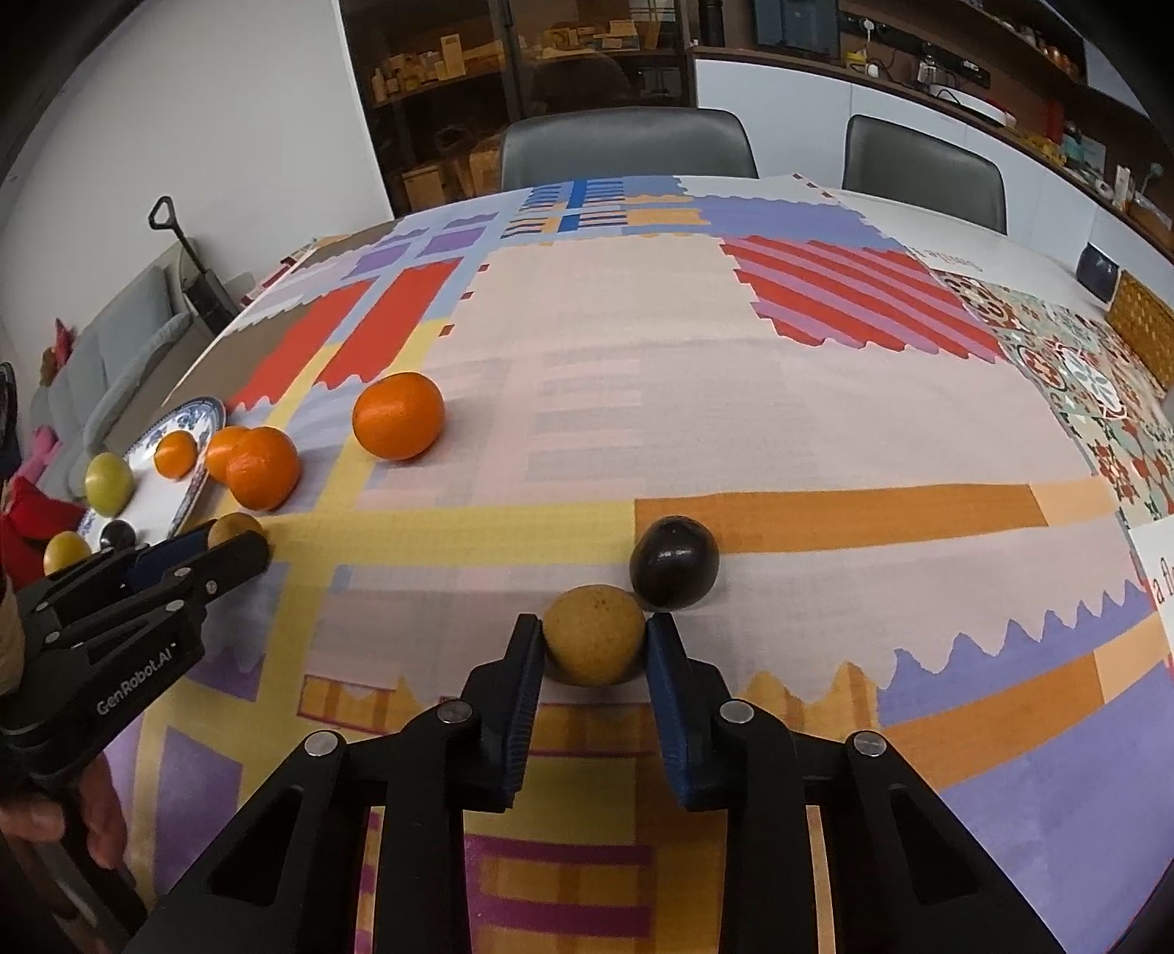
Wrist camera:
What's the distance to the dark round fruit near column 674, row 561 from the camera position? I'd estimate 119 millimetres.
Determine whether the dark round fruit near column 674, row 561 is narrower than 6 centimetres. yes
